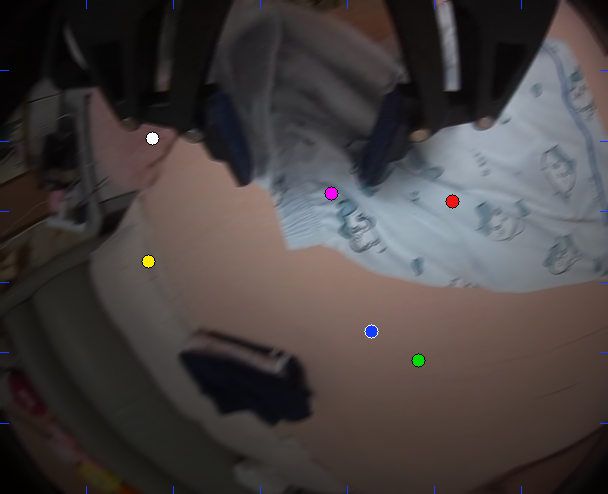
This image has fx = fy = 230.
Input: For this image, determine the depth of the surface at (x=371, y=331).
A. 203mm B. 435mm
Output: A
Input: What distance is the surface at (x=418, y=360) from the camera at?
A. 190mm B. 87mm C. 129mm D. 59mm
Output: A
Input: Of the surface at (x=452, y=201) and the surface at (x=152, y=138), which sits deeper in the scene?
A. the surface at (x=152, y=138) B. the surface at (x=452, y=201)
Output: A
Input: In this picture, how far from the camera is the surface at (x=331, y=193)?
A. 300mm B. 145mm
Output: B
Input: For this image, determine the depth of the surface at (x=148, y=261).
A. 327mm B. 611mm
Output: A
